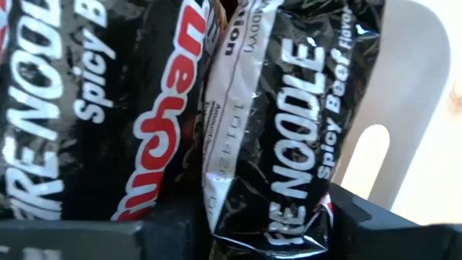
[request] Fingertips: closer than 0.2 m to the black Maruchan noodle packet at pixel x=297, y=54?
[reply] Yes
